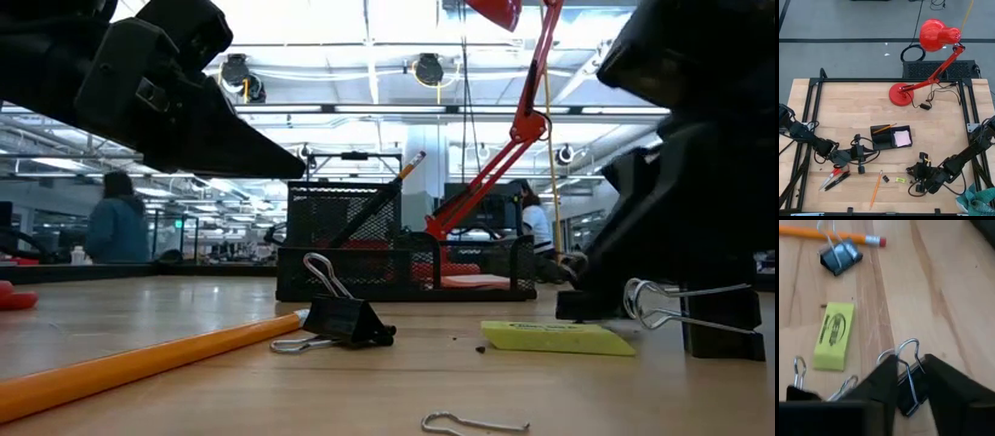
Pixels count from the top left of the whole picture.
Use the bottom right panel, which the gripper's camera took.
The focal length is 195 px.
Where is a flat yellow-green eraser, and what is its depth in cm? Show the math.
Pixel: (835, 334)
Edge pixels: (827, 370), (839, 302)
Size in the image = sqrt((839 - 827)^2 + (370 - 302)^2) = 69 px
Actual size: about 4.9 cm
Distance from the camera = focal length * actual size / size in the image = 195 * 4.9 / 69 = 13.8 cm
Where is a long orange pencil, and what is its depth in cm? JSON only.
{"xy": [788, 230], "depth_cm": 18.6}
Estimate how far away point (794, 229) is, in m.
0.186
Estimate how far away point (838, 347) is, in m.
0.126
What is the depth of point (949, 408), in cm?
6.8
